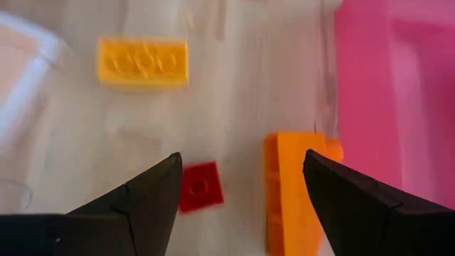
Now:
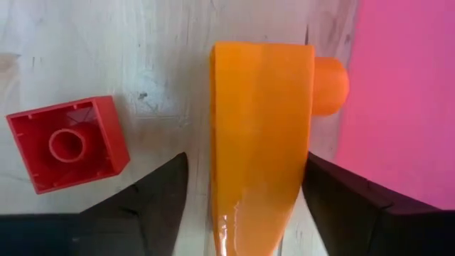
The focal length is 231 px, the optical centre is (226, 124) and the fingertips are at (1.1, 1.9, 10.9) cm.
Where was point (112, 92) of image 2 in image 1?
[213, 159]
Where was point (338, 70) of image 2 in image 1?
[337, 143]
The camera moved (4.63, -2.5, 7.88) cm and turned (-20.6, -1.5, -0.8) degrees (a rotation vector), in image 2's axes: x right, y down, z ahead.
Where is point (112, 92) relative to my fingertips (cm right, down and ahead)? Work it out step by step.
In image 1: (213, 159)
Lens distortion: small
Corrected for the turn = (213, 159) rotated by (20.6, 1.5, 0.8) degrees = (219, 75)
Disparity in x = 219 - 112 = 107 px
Pixels from centre = 219 - 226 = -7 px
Depth = (focal length * move right - pixels from centre * move ahead) / disparity = (231 * 4.63 - (-7) * 7.88) / 107 = (1069.53 - (-55.16)) / 107 = 1124.69 / 107 = 10.5 cm
Right of the camera = (x - centre x) * depth / focal length = (112 - 226) * 10.5 / 231 = -5.2 cm
Down from the camera = (y - centre y) * depth / focal length = (92 - 124) * 10.5 / 231 = -1.5 cm
From the fingertips = (right, down, depth) - fingertips = (-5.2, -1.5, 10.5) - (1.1, 1.9, 10.9) = (-6.3, -3.4, -0.4) cm
If I closed now, would that point be between the fingertips? no
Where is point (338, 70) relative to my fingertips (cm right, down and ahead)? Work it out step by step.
In image 1: (337, 143)
Lens distortion: small, but the shift is too small to rely on once the turn is undone
Depth ≈ 9.4 cm
Right of the camera = (x - centre x) * depth / focal length = (338 - 226) * 9.4 / 231 = 4.6 cm
Down from the camera = (y - centre y) * depth / focal length = (70 - 124) * 9.4 / 231 = -2.2 cm
From the fingertips = (right, down, depth) - fingertips = (4.6, -2.2, 9.4) - (1.1, 1.9, 10.9) = (3.5, -4.1, -1.5) cm
If I closed now, would that point be between the fingertips? no
